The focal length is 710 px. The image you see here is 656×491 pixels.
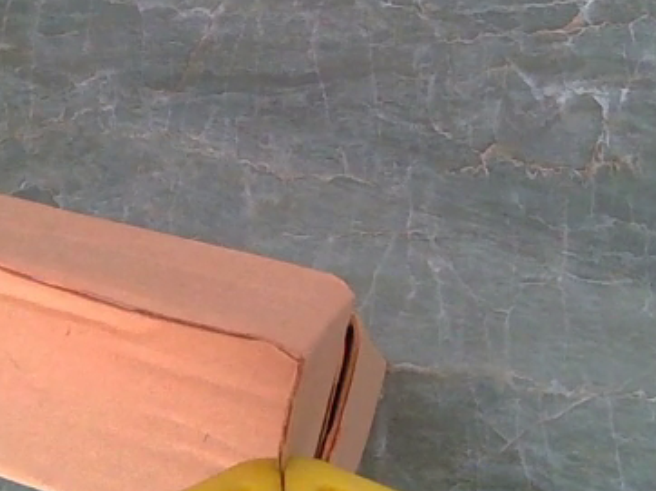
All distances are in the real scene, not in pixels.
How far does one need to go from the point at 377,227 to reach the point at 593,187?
65 mm

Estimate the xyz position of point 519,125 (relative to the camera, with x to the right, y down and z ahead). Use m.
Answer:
(0.059, -0.037, 0.222)

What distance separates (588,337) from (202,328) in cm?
13.7

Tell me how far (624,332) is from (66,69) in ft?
0.682

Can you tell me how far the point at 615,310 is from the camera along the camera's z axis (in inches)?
8.09

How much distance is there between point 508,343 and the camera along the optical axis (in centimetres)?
20.8

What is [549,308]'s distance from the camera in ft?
0.684

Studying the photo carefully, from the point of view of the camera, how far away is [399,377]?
0.692 feet

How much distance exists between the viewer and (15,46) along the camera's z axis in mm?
262

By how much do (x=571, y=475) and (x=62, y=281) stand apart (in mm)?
150

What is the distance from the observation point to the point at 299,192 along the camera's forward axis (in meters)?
0.229

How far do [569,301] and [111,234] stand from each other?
0.137 metres

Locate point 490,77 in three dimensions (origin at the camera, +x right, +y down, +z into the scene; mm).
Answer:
(51, -54, 227)

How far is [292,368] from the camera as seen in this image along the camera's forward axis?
0.100m

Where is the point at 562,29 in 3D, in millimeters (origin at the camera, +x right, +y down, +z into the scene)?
(74, -68, 227)

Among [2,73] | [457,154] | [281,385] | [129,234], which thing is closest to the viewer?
[281,385]

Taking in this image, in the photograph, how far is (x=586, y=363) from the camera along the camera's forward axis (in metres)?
0.203

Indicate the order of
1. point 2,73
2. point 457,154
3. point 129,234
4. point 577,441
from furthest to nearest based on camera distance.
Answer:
1. point 2,73
2. point 457,154
3. point 577,441
4. point 129,234

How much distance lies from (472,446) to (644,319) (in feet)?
0.196

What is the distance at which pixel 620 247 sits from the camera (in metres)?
0.209

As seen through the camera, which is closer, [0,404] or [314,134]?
[0,404]

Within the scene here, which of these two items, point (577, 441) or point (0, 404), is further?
point (577, 441)

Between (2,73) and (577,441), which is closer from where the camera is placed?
(577,441)
